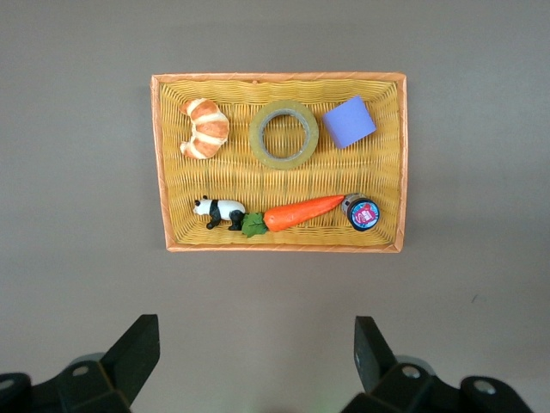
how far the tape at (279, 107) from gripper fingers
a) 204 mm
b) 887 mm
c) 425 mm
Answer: c) 425 mm
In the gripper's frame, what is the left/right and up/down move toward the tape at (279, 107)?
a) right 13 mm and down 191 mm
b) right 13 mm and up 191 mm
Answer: b) right 13 mm and up 191 mm
